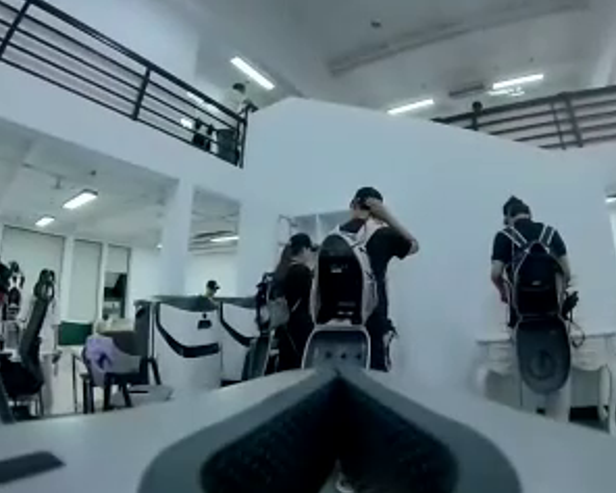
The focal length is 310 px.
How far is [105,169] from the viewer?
9.913 ft

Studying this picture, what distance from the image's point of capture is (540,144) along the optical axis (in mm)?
3451

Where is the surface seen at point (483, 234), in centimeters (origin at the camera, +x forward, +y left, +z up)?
(238.6, -147.7, 8.6)

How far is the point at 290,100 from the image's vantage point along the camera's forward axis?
3.777 meters

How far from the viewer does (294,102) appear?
3.715 m

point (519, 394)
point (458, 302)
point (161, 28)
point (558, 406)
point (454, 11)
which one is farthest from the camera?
point (454, 11)

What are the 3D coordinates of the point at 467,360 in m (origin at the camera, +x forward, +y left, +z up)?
(2.333, -1.289, -0.975)

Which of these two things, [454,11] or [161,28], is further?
[454,11]

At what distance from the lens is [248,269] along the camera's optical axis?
3591mm

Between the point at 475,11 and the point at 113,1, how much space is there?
17.394 ft

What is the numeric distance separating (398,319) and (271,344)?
1.144 m

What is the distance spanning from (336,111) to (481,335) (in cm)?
274.3

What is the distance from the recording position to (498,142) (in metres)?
2.425

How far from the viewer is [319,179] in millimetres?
3253

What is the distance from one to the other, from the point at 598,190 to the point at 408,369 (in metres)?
2.254

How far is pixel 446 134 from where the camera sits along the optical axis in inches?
105.39

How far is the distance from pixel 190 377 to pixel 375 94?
19.689 ft

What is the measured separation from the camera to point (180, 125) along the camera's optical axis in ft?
11.406

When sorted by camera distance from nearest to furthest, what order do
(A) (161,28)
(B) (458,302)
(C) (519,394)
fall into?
1. (C) (519,394)
2. (B) (458,302)
3. (A) (161,28)

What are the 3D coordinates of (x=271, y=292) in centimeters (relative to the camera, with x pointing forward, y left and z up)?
(225.3, 26.3, -32.9)

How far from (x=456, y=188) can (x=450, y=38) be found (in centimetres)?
387.7

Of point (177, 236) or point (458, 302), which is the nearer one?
point (458, 302)

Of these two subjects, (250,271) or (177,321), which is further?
(250,271)
